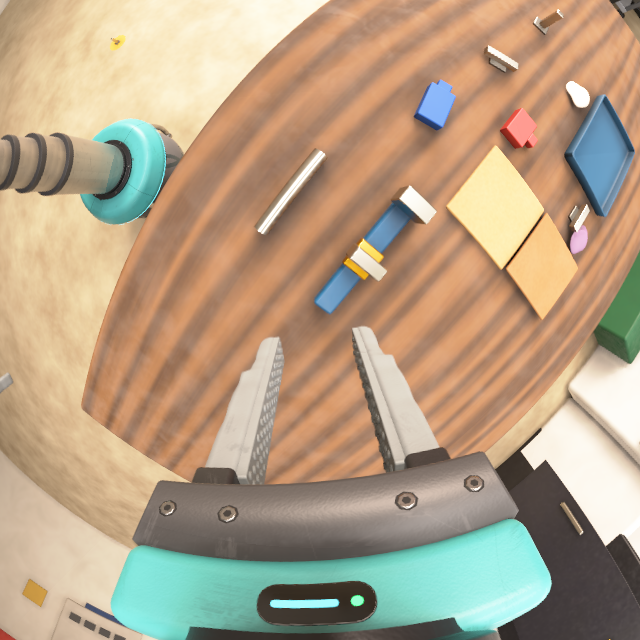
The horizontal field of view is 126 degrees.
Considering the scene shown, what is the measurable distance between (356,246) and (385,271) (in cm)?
3.9

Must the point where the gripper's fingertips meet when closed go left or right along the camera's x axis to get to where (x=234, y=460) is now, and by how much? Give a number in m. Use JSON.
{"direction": "left", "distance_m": 0.024}

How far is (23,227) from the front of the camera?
39.64 inches

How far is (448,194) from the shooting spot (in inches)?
12.00

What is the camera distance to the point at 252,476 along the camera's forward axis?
75 mm

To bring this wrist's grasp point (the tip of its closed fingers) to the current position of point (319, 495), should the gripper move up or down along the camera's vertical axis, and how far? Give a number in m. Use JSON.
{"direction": "down", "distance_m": 0.022}

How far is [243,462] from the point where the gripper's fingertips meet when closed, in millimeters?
97

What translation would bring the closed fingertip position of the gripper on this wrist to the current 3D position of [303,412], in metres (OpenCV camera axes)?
(-0.023, 0.121, 0.242)

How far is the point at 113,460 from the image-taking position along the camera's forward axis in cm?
163.1

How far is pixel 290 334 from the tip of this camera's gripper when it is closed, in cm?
20.0

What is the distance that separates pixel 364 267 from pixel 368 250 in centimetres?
3.4

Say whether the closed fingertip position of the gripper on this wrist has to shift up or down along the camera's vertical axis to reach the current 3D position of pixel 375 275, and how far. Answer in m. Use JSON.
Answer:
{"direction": "up", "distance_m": 0.060}

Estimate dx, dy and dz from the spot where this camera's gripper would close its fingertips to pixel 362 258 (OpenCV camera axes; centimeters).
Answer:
(4.4, -7.5, 11.3)

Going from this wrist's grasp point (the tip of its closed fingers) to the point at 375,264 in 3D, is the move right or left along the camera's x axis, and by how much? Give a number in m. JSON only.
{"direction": "right", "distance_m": 0.057}

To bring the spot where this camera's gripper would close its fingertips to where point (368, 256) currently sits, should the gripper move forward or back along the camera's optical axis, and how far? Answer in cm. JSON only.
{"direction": "forward", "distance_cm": 11.2}

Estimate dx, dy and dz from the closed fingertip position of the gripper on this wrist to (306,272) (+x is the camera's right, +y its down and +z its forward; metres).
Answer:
(-0.014, -0.070, 0.169)

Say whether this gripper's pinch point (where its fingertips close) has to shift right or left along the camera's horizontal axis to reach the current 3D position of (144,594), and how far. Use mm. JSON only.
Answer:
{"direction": "left", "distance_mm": 30}

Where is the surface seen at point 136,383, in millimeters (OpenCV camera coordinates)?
(-290, 100, 388)

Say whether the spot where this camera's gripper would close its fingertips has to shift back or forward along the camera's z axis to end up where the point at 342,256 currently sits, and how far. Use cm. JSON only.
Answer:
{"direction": "forward", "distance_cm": 16.3}

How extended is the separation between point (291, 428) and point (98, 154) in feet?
2.631
